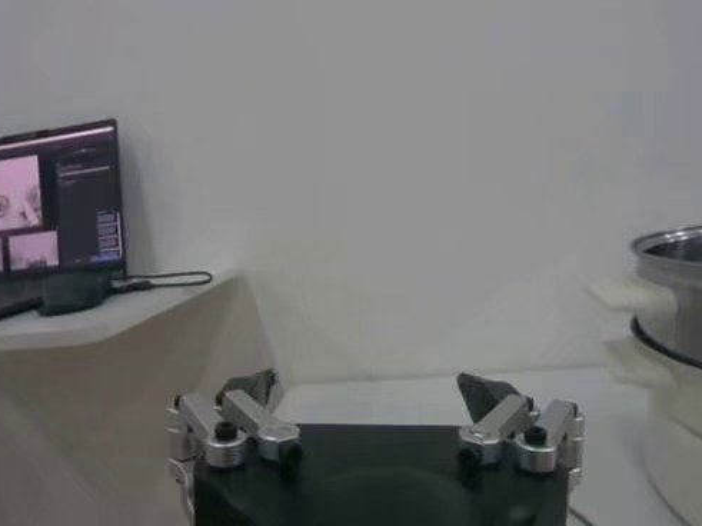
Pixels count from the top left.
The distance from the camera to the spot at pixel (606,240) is 66.1 centimetres.
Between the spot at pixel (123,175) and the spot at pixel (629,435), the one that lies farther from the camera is the spot at pixel (123,175).
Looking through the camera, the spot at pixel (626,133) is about 64.0 centimetres away.
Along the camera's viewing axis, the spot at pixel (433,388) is 67.9 centimetres out.
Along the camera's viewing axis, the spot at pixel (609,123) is 64.3 centimetres out.
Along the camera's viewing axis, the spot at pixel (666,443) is 38.6 centimetres out.
